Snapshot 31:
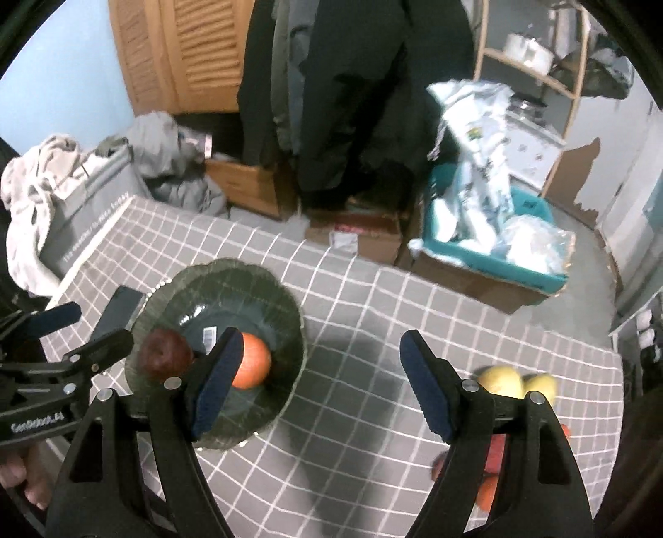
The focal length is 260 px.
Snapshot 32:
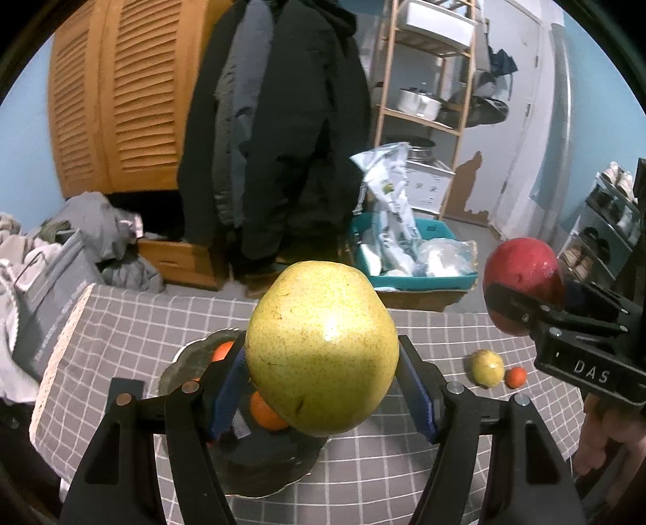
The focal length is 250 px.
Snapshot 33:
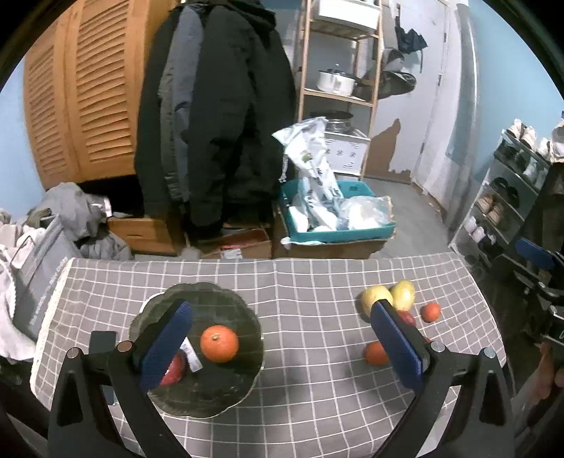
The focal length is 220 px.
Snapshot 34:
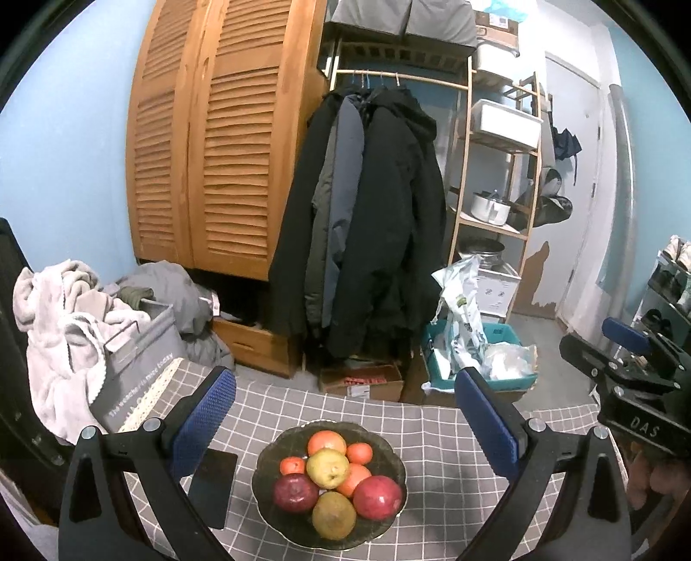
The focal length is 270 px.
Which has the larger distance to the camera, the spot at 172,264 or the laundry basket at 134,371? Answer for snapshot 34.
The spot at 172,264
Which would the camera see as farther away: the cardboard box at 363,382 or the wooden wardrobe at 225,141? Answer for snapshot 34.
The cardboard box
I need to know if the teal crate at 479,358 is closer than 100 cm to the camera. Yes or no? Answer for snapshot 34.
Yes
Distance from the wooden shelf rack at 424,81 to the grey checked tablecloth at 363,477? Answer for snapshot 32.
Roughly 123.8 cm
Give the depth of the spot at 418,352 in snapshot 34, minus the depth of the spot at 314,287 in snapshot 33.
35.9 cm
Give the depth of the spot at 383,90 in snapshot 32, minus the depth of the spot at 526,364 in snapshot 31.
32.5 cm
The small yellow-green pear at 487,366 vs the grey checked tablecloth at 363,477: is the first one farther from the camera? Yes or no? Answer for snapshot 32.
Yes
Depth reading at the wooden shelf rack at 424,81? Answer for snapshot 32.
Roughly 74.2 cm
